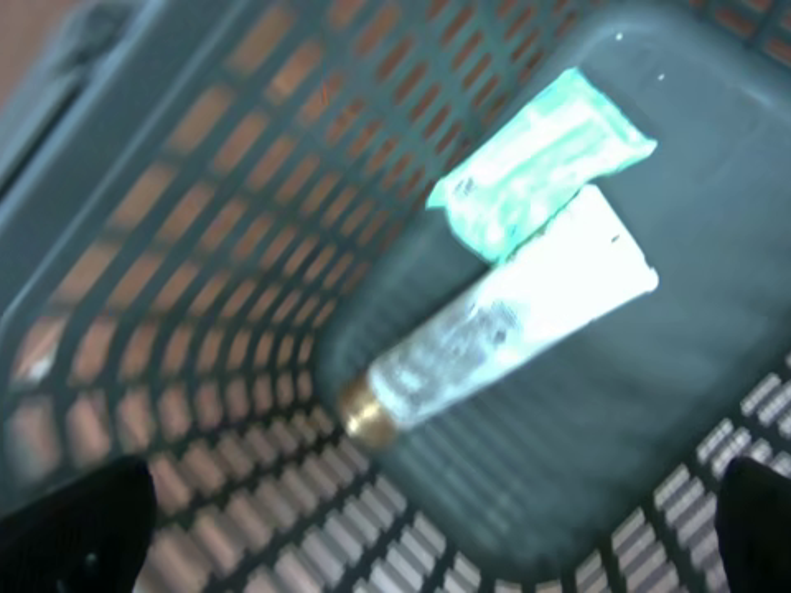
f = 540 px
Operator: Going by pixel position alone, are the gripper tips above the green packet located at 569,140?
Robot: No.
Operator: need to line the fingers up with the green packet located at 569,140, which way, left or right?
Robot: Right, that's it.
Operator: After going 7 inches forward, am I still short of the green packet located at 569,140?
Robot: Yes.
